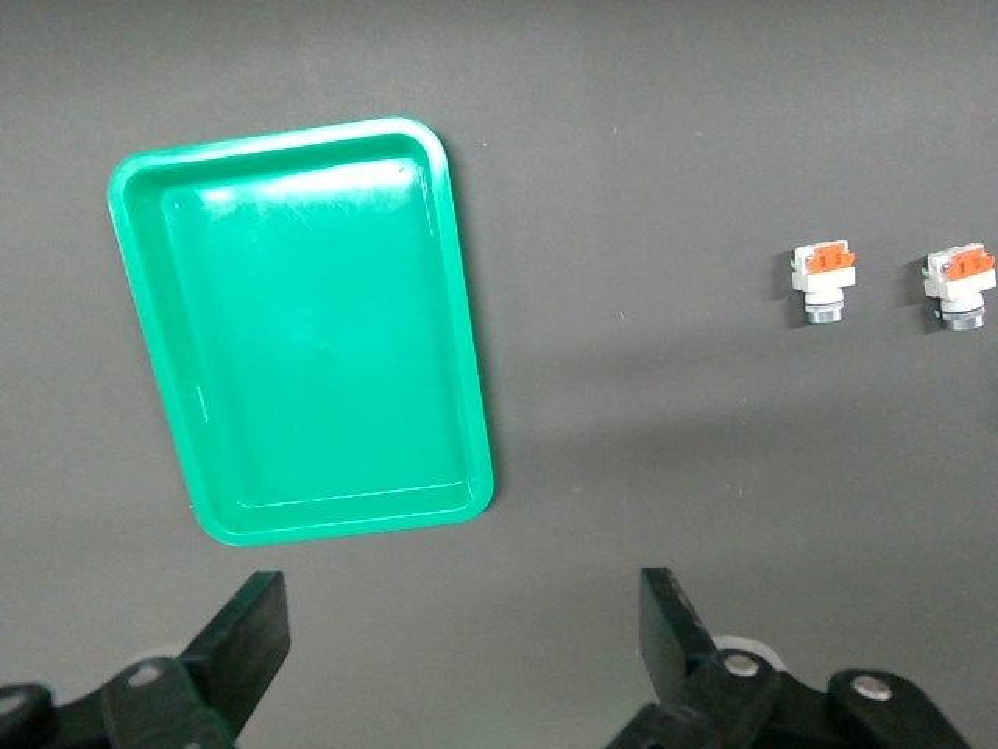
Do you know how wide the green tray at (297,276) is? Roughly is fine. Best guess: 26 cm.
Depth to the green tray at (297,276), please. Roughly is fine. Roughly 50 cm.
